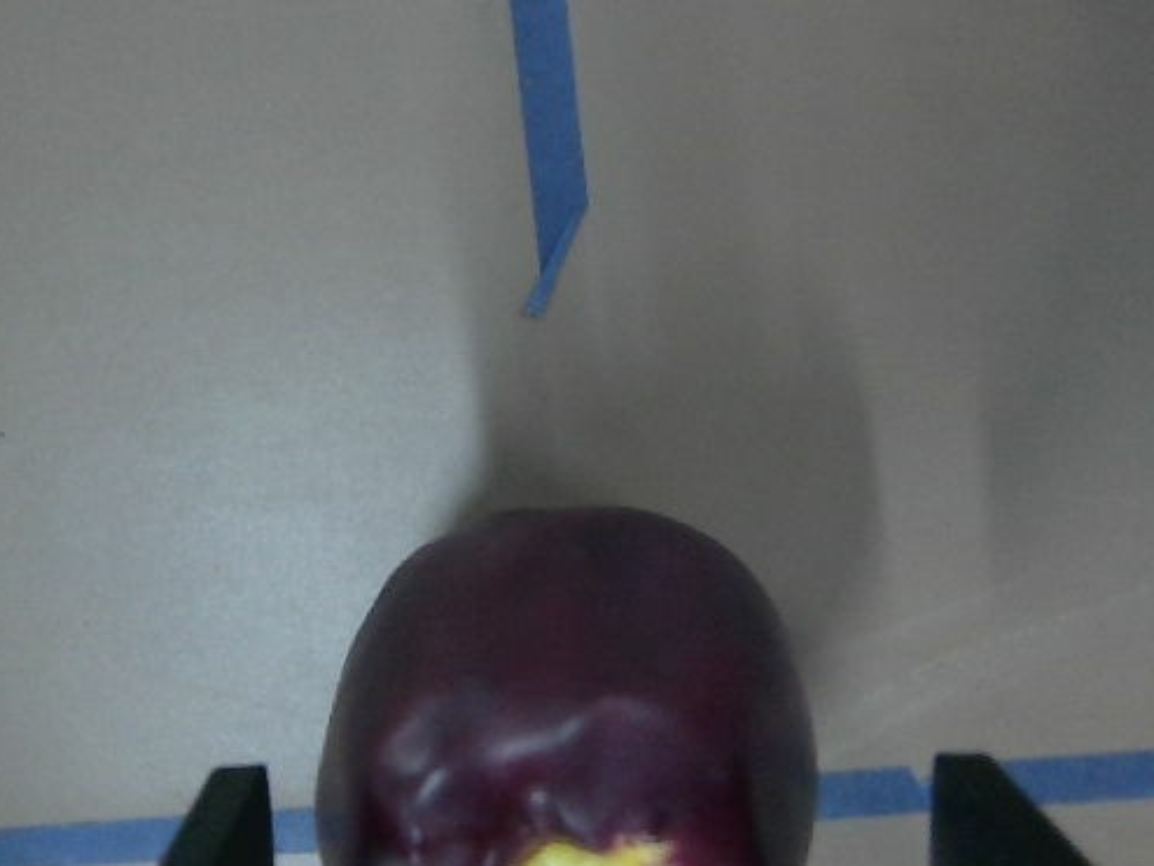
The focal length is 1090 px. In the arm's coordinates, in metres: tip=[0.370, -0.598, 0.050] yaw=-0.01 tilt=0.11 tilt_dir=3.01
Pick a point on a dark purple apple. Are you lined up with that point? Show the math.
Dark purple apple: pixel (568, 755)
Where the gripper would land: (593, 782)
Error right in the image ≈ -0.003 m
Error up in the image ≈ 0.009 m
Image right, in the arm's axes = (cos(yaw), sin(yaw)) = (cos(-0.01), sin(-0.01)) = (1.000, -0.010)
Image up, in the arm's axes = (-sin(yaw), cos(yaw)) = (0.010, 1.000)
Move = error right * image right + error up * image up = -0.003 * (1.000, -0.010) + 0.009 * (0.010, 1.000) = (-0.003, 0.009) m
New position = tip + move = (0.370, -0.598) + (-0.003, 0.009) = (0.367, -0.589) m
Distance to move = sqrt((-0.003)^2 + 0.009^2) = 0.009 m
Lined up (within 0.02 m)? 0.009 < 0.02, so yes
